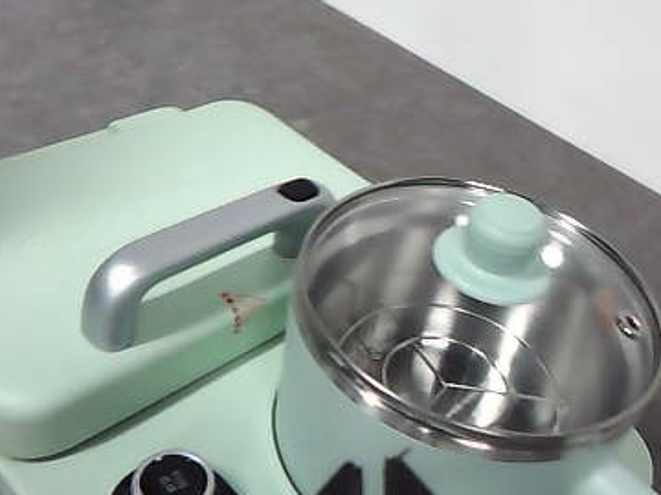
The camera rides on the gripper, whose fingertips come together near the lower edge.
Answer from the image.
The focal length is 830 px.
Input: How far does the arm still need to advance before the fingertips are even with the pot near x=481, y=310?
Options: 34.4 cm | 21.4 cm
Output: 21.4 cm
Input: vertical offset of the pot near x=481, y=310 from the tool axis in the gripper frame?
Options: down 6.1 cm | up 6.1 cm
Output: down 6.1 cm
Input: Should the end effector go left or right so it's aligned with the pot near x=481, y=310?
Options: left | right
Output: right
